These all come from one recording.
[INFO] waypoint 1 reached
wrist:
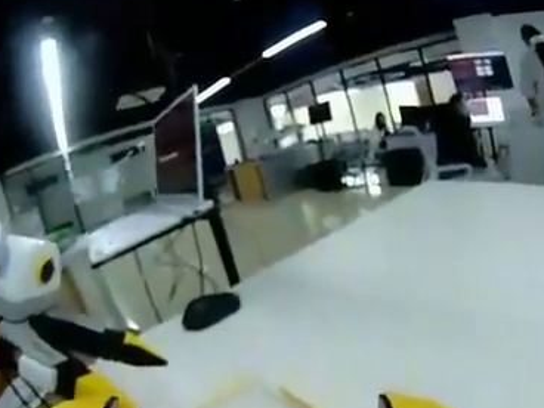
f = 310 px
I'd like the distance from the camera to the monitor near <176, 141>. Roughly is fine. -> approx. 0.7 m
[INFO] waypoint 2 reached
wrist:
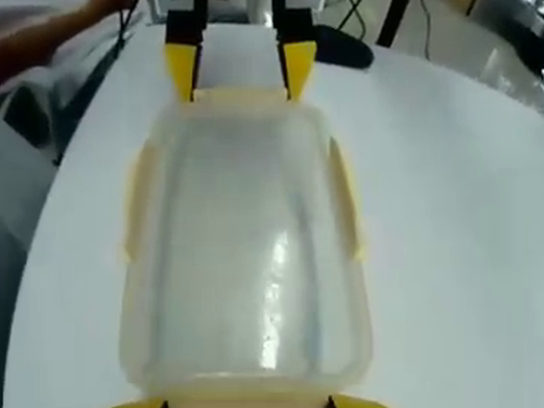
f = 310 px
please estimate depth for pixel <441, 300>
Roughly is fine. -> approx. 0.2 m
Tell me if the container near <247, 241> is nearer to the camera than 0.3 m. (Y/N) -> Y
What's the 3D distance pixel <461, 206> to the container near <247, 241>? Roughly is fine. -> approx. 0.2 m
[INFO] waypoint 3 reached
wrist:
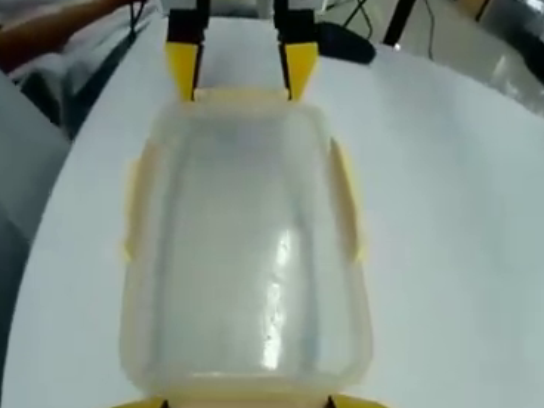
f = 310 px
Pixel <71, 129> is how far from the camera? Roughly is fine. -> approx. 0.6 m
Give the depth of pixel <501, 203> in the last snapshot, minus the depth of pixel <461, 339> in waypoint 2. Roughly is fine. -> 0.1 m
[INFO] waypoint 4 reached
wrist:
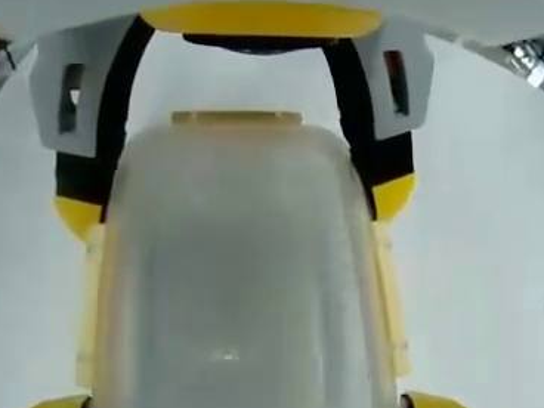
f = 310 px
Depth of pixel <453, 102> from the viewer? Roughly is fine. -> approx. 0.3 m
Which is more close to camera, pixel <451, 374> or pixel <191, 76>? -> pixel <451, 374>
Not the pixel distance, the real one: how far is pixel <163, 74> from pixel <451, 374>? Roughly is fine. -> approx. 0.3 m
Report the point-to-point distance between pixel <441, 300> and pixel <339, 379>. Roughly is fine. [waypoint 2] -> approx. 0.1 m
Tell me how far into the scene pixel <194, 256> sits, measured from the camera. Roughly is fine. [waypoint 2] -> approx. 0.2 m
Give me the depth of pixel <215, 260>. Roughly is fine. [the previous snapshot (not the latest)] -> approx. 0.2 m
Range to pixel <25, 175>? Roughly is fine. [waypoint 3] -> approx. 0.2 m
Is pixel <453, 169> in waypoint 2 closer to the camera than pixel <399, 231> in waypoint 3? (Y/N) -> N
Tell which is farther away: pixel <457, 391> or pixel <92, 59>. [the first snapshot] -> pixel <92, 59>
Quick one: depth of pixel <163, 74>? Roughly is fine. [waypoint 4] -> approx. 0.3 m
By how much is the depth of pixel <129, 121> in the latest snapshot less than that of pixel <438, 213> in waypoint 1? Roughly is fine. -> 0.5 m
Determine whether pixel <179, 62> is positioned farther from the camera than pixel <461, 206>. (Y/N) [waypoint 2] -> N
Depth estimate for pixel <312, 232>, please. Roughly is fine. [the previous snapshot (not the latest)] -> approx. 0.2 m
